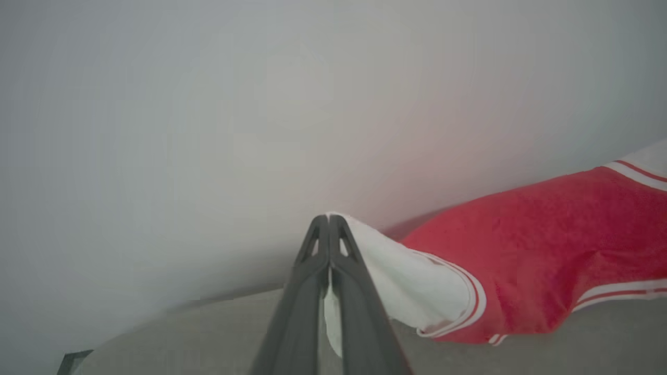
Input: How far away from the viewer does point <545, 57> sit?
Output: 24.4cm
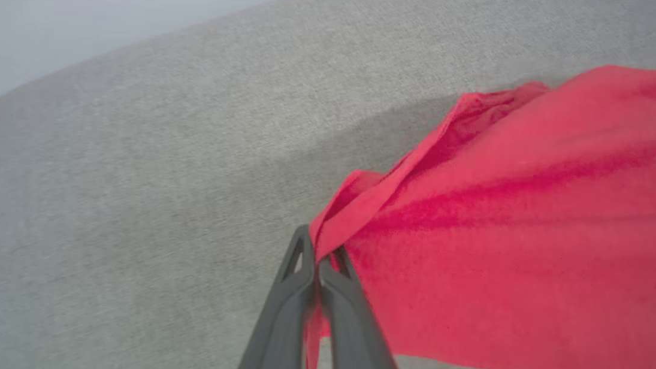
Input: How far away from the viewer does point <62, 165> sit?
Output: 22.0cm
